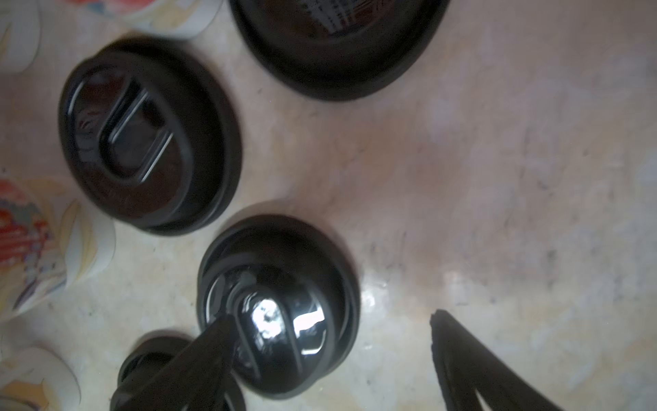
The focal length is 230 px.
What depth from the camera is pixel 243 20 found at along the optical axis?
0.093 metres

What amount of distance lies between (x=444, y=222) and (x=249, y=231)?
9.3cm

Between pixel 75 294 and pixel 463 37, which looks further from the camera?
pixel 75 294

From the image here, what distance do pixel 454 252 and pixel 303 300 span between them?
7.4 centimetres

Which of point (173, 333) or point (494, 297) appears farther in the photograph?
point (173, 333)

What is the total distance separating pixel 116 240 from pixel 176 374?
0.400 feet

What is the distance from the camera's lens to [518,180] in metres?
0.099

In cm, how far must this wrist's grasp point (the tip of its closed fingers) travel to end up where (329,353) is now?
2.0

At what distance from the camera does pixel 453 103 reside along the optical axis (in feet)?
0.317

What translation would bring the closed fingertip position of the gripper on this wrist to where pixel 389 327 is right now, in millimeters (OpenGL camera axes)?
(31, -12, -28)

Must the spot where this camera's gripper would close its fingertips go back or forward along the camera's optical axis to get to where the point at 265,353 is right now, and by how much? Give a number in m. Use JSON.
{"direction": "forward", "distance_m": 0.021}

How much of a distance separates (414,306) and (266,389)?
8.5 centimetres

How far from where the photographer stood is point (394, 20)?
0.078m

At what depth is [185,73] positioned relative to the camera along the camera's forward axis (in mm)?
102

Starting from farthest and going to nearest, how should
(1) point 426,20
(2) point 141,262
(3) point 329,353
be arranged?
(2) point 141,262 → (3) point 329,353 → (1) point 426,20

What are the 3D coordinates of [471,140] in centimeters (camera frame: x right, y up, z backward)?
(6.0, 2.4, -9.8)

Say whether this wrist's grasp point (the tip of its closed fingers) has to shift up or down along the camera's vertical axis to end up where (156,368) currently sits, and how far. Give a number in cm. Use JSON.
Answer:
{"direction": "down", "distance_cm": 4.2}

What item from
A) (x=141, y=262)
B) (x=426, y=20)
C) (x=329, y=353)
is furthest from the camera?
(x=141, y=262)

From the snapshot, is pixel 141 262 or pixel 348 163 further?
pixel 141 262

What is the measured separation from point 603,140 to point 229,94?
160 mm

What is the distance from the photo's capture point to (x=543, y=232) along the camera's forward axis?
101 mm

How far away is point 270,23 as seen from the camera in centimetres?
8.2

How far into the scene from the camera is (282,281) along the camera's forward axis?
10.8 centimetres

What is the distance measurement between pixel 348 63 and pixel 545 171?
92 mm

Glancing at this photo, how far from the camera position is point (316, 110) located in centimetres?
10.6

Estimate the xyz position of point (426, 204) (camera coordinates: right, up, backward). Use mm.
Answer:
(44, -1, -107)

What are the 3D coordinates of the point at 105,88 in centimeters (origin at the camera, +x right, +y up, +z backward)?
(-10.1, 4.7, -10.3)
